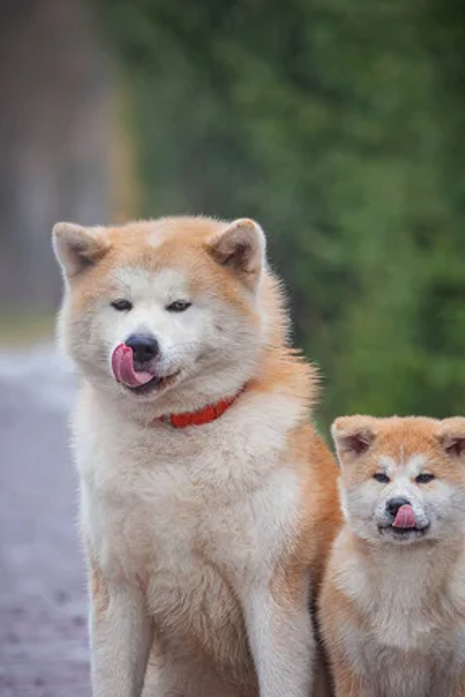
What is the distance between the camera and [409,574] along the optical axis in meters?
9.14

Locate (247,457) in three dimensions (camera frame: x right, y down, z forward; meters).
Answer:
(0.04, 0.30, 9.48)

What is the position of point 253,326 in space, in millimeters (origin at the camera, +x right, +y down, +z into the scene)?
(58, -61, 9617)

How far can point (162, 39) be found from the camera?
37.8 m

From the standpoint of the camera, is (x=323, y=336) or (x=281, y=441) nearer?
(x=281, y=441)

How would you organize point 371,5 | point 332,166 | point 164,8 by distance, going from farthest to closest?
point 164,8 > point 332,166 > point 371,5

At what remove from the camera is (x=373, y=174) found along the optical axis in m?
24.7

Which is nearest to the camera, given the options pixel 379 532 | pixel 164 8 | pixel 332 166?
pixel 379 532

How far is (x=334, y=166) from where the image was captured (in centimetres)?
2766

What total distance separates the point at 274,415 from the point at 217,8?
26.5 metres

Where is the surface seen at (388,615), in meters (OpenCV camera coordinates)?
(0.41, 0.70, 9.10)

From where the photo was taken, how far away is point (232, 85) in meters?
34.4

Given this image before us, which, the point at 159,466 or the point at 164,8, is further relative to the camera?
the point at 164,8

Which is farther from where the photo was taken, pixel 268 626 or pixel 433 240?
pixel 433 240

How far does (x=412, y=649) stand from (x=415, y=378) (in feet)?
53.7

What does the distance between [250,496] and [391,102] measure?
50.0 feet

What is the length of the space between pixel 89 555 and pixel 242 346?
740 mm

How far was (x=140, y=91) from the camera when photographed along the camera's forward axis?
44025 millimetres

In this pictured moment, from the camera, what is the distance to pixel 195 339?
30.7 feet

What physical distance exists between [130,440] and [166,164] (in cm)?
3331

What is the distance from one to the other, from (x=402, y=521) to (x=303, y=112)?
64.2 ft

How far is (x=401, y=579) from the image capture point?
914 cm

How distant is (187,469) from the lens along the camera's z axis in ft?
31.0
